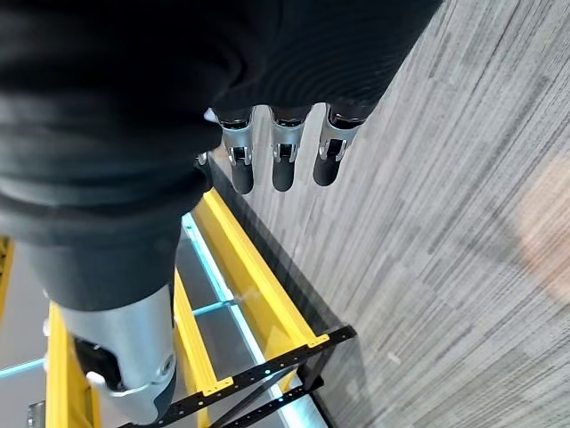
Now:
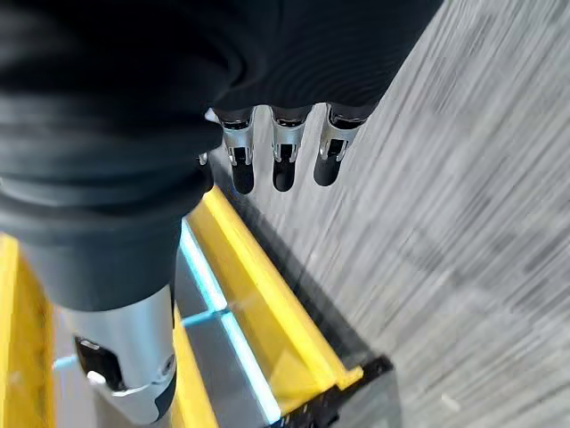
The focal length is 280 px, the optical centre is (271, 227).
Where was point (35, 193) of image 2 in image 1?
on the gripper
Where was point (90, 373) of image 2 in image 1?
on the gripper
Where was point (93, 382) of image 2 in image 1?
on the gripper
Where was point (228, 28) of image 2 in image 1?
on the gripper
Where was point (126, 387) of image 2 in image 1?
on the gripper
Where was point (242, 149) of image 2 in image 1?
on the gripper
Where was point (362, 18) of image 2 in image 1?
on the gripper
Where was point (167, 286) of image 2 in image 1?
on the gripper
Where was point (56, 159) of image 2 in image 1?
on the gripper
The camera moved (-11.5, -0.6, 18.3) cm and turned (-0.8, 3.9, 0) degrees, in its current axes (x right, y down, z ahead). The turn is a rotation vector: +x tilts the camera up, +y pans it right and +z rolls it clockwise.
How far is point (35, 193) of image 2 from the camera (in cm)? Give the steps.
Match in image 1: it moves with the camera, so can't triangulate
Depth by eye: about 4.7 cm
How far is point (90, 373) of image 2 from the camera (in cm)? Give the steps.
Match in image 1: it moves with the camera, so can't triangulate
Depth by eye: about 6.5 cm
